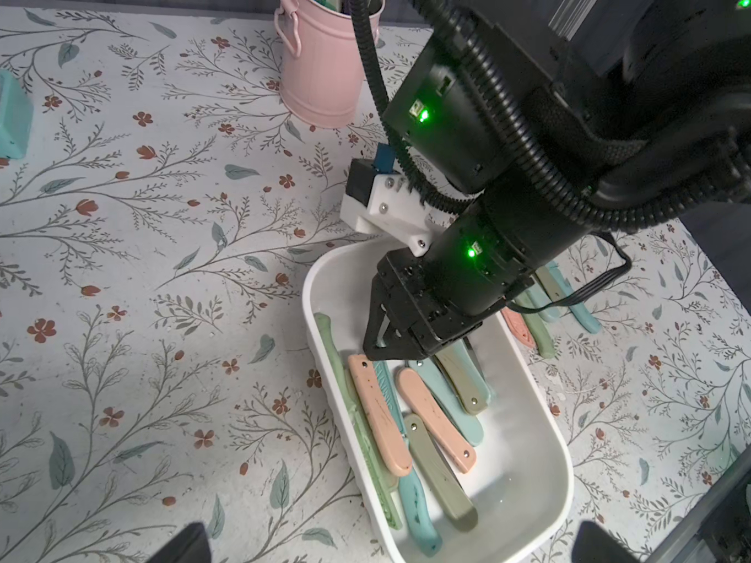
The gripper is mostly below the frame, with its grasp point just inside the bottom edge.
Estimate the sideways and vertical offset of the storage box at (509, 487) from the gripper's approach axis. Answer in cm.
10.5 cm to the right and 17.2 cm down
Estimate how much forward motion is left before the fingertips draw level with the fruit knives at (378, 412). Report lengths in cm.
Roughly 17.9 cm
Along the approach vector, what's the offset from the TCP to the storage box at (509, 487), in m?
Roughly 0.168 m
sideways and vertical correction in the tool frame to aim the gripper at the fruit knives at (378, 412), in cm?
0.9 cm to the left and 10.4 cm down
